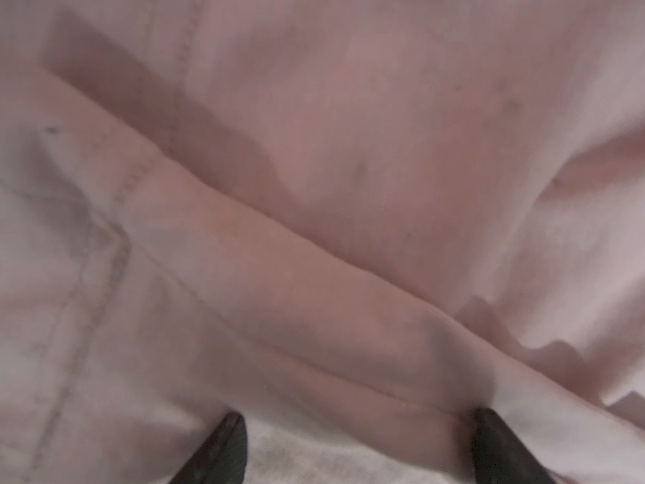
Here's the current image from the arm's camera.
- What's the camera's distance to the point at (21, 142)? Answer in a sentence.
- The camera is separated from the point at (21, 142) by 7.3 cm.
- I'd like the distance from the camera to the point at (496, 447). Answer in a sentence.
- Along the camera's viewing axis, the point at (496, 447) is 7.8 cm out.
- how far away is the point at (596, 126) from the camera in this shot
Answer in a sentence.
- From where the picture was taken, the point at (596, 126) is about 7.6 cm away.
